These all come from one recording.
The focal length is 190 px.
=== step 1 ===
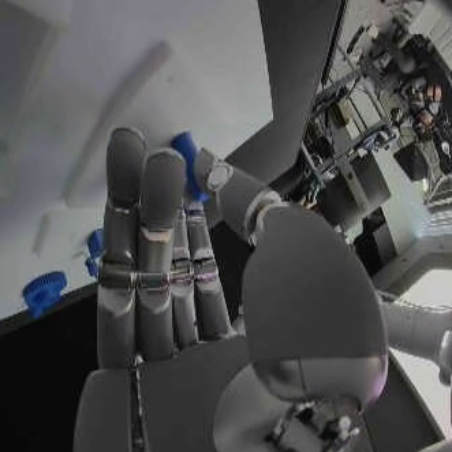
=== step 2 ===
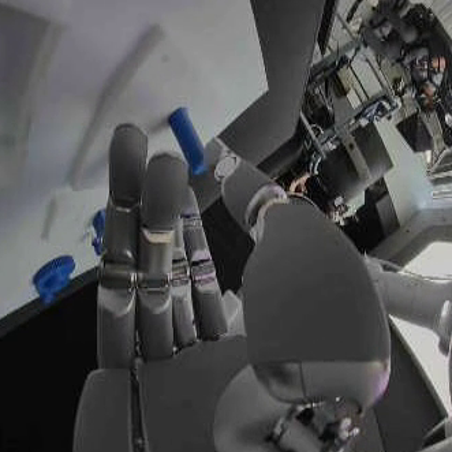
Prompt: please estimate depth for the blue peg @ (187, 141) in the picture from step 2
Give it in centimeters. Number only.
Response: 12.7

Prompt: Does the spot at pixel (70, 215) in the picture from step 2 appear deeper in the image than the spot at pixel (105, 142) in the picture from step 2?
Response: yes

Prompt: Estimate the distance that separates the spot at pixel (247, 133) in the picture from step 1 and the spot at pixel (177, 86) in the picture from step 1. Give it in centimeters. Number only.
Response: 12.4

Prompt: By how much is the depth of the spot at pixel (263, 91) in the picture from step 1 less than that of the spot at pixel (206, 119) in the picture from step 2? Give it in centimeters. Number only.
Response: 3.2

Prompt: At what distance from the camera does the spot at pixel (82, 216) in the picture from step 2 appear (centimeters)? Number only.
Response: 15.5

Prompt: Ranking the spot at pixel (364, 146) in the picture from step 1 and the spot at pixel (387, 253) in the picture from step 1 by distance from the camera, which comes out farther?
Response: spot at pixel (387, 253) in the picture from step 1

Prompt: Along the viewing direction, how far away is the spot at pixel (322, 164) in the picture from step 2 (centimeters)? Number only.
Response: 112.4

